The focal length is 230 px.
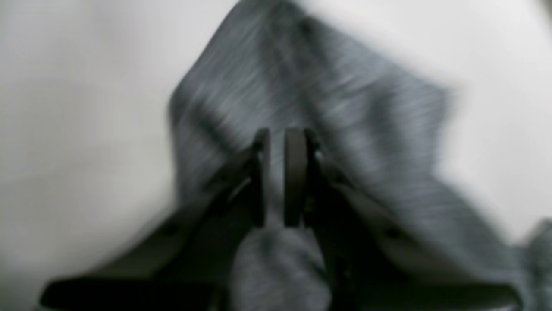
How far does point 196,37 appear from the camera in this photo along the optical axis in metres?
0.150

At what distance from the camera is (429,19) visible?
224 millimetres

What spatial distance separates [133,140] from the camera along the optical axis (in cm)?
13.3

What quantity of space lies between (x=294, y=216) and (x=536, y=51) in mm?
387

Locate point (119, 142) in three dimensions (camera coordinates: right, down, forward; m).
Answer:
(-0.090, -0.009, 0.131)

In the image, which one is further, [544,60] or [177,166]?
[544,60]

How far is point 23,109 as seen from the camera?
0.383ft

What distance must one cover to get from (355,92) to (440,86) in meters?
0.096

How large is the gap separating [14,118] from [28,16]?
57 millimetres

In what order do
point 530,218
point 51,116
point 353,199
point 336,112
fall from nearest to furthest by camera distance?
point 353,199, point 51,116, point 336,112, point 530,218

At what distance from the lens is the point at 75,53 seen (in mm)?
127

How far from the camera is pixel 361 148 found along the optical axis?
18.3 centimetres

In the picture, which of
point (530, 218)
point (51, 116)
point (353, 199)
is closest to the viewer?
point (353, 199)

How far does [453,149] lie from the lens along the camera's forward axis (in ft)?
0.705

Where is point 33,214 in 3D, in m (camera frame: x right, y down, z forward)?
(-0.123, 0.028, 0.115)

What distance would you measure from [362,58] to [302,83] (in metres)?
0.059

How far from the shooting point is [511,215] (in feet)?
0.770

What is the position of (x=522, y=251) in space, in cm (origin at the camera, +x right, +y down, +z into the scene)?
(24.8, 9.6, 23.5)

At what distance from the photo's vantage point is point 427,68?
21.6cm

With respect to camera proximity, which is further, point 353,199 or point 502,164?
point 502,164

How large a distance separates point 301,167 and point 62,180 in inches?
4.90

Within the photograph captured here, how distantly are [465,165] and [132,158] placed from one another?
10.67 inches

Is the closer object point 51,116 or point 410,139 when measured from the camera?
point 51,116
